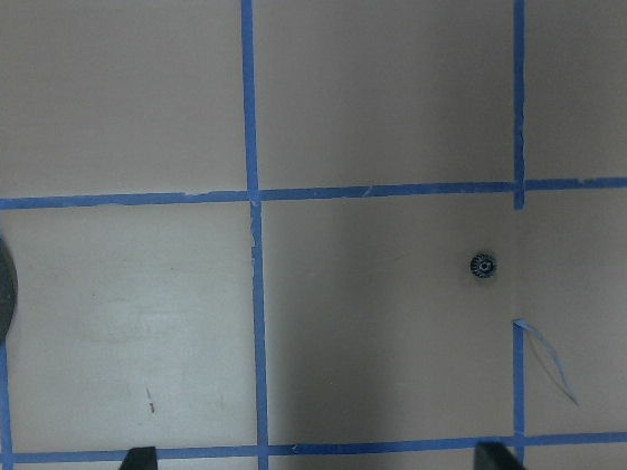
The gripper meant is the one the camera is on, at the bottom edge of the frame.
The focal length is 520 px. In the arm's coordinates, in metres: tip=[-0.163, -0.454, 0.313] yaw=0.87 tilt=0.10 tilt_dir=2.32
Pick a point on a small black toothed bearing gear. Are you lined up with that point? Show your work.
Small black toothed bearing gear: pixel (484, 265)
Where the gripper would land: (285, 326)
Offset right in the image ≈ 0.185 m
Offset up in the image ≈ 0.054 m
Image right, in the arm's axes = (cos(yaw), sin(yaw)) = (cos(0.87), sin(0.87)) = (0.645, 0.764)
Image up, in the arm's axes = (-sin(yaw), cos(yaw)) = (-0.764, 0.645)
Move = offset right · image right + offset up · image up = 0.185 · (0.645, 0.764) + 0.054 · (-0.764, 0.645) = (0.078, 0.176) m
Target = tip + move = (-0.163, -0.454) + (0.078, 0.176) = (-0.085, -0.278) m
Length of the move = √(0.078² + 0.176²) = 0.193 m
Lined up (within 0.02 m)? 0.193 ≥ 0.02, so no
